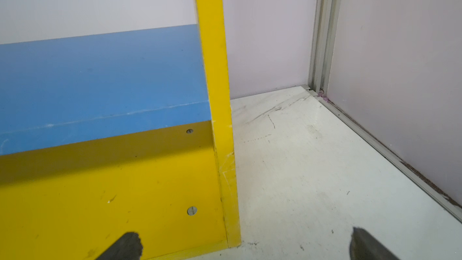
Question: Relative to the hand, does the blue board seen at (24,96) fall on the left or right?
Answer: Left

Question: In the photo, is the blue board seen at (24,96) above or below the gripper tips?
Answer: Above

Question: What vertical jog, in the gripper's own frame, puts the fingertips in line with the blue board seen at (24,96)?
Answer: 3.5 centimeters up

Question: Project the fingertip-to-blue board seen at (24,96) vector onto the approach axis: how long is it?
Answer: 6.9 centimeters

